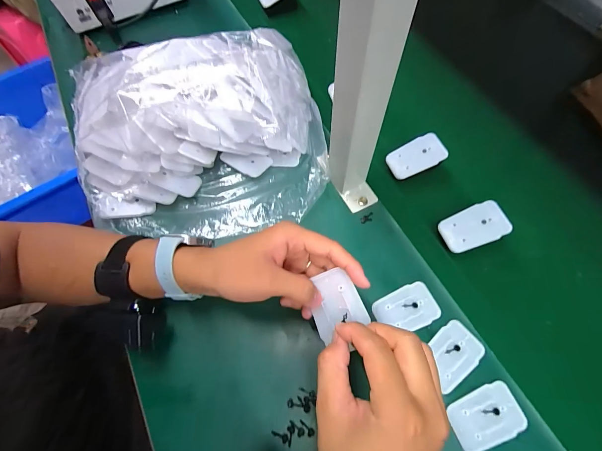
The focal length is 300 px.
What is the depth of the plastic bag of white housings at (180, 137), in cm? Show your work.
Opposite edges: (73, 134), (323, 134)
Actual span ~ 33.0 cm
Span in pixels = 323 - 73 = 250 px
Depth = focal length * actual span / span in pixels = 300 * 33.0 / 250 = 39.6 cm
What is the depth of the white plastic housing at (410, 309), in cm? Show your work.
Opposite edges: (377, 321), (431, 293)
Actual span ~ 6.6 cm
Span in pixels = sqrt((431 - 377)**2 + (321 - 293)**2) = 61 px
Depth = focal length * actual span / span in pixels = 300 * 6.6 / 61 = 32.5 cm
